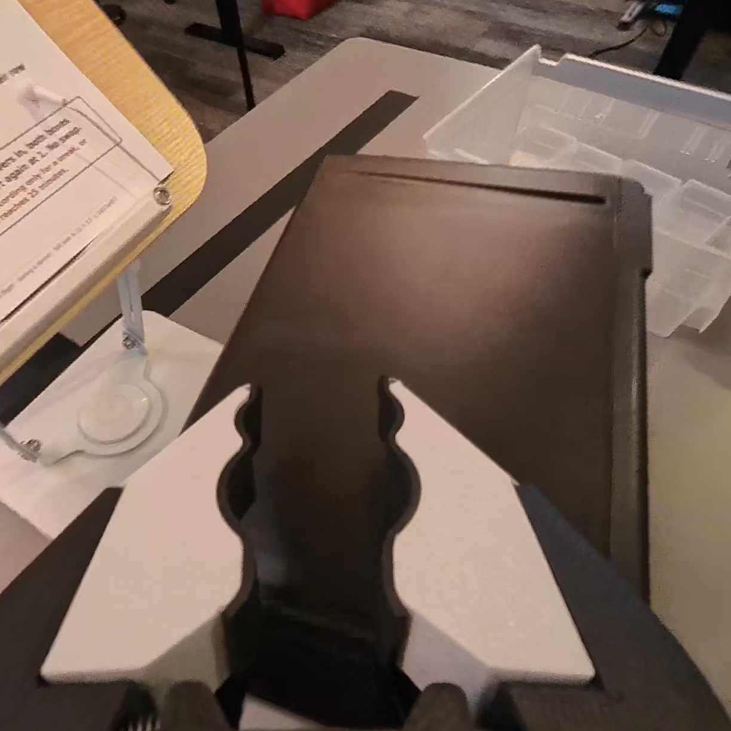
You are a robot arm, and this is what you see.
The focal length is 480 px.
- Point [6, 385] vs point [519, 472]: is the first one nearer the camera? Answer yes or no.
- No
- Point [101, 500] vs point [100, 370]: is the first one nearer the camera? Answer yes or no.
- Yes
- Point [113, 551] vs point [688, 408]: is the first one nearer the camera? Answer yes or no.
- Yes
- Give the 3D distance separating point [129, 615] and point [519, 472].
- 13.1 cm
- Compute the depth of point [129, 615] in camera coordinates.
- 6.1 cm
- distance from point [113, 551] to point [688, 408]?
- 47.6 cm
